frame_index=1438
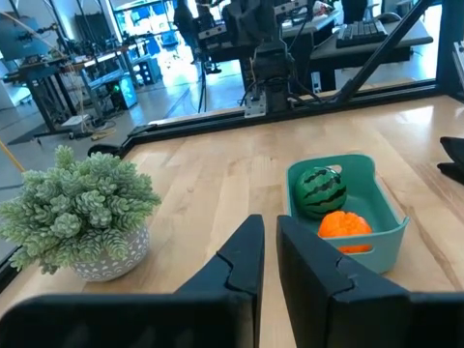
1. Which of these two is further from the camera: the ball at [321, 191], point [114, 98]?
point [114, 98]
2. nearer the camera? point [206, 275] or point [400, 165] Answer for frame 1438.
point [206, 275]
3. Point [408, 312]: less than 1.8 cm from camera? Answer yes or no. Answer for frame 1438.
no
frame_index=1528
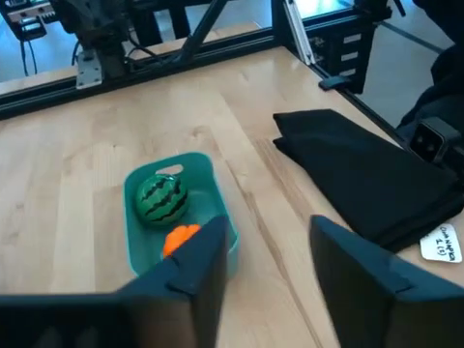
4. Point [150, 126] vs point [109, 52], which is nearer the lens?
point [150, 126]
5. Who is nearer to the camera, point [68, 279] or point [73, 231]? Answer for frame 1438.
point [73, 231]
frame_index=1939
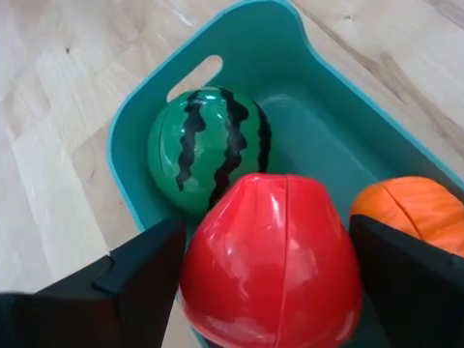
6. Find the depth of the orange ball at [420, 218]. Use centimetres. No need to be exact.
10
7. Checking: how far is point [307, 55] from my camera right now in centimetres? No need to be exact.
14
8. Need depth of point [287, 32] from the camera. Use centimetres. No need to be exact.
14
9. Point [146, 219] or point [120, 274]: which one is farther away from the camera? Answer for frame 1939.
point [146, 219]
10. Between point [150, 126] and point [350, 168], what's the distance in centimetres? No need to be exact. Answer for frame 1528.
33
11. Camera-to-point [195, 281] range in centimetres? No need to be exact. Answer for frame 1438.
6
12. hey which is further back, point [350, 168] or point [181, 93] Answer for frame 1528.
point [181, 93]
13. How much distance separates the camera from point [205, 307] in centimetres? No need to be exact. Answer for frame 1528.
7
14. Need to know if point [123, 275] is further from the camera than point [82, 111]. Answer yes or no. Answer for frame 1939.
no
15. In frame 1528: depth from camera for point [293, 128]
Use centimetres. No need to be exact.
42
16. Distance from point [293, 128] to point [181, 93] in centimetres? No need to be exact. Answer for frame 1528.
26
